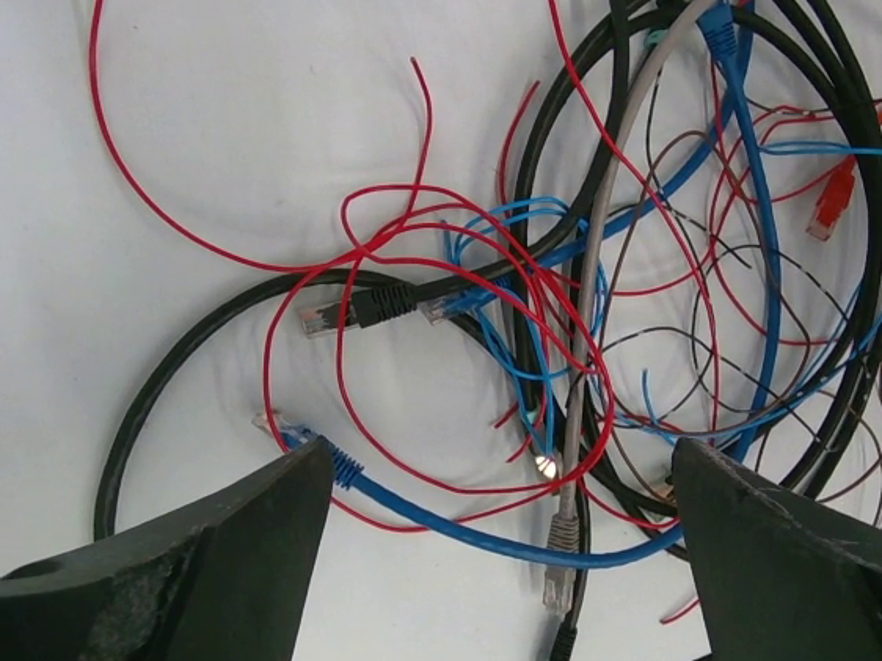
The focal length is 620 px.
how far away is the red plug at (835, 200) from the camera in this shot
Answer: 31.5 cm or so.
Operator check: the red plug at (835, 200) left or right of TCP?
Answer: Should be right.
